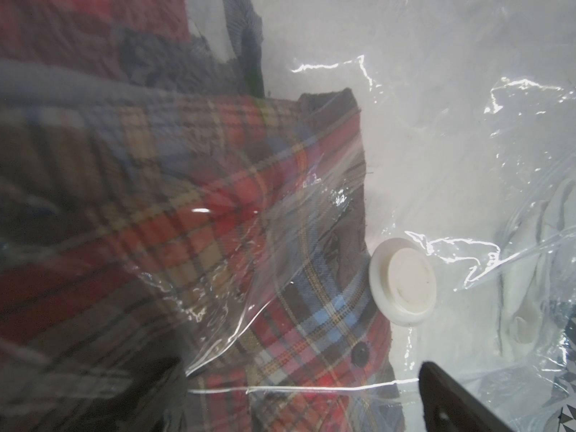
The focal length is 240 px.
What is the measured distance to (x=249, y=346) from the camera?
0.117m

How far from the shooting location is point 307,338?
133 millimetres

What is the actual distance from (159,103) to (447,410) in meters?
0.125

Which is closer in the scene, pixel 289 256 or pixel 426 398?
pixel 426 398

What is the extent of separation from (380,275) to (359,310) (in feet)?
0.084

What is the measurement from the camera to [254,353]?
11.9 cm

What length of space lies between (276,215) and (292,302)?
52mm

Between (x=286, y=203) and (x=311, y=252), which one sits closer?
(x=286, y=203)

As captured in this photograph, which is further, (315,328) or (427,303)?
(427,303)

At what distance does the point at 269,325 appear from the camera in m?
0.125

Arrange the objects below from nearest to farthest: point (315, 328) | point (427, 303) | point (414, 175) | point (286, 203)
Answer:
point (286, 203)
point (315, 328)
point (427, 303)
point (414, 175)

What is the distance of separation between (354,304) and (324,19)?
0.176 meters

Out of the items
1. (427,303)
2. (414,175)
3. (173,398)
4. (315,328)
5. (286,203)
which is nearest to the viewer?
(173,398)

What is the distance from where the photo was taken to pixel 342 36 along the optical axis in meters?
0.175

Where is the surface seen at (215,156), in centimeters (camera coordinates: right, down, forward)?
(-2.6, -2.0, 8.6)

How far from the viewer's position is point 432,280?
0.585ft

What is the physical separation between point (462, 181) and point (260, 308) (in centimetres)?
24.9

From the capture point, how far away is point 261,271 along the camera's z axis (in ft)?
0.358

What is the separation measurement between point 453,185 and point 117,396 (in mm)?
296

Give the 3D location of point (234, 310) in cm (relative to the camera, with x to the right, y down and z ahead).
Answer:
(-2.3, 3.8, 10.3)

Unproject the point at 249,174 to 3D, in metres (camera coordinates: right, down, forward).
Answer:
(-0.014, -0.014, 0.088)

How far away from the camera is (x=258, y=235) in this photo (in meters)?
0.099

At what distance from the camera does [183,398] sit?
8.4cm
